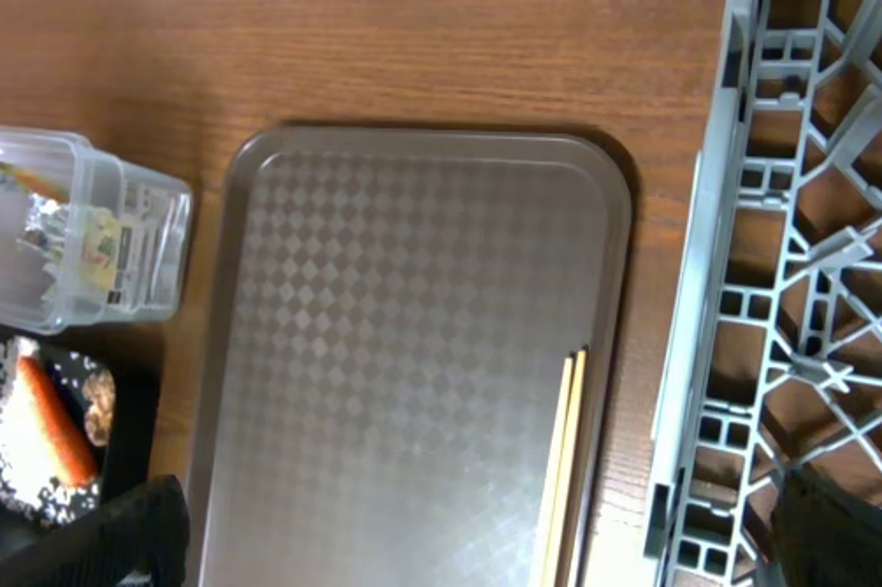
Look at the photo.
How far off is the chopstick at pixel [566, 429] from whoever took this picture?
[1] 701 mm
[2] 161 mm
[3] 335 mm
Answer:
[3]
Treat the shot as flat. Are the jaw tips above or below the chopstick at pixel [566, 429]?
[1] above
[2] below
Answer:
[2]
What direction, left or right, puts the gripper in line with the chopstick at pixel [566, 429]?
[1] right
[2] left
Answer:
[1]
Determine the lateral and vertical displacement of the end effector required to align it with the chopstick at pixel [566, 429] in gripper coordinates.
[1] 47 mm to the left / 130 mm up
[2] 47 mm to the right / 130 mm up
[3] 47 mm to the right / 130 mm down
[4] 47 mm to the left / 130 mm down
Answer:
[3]
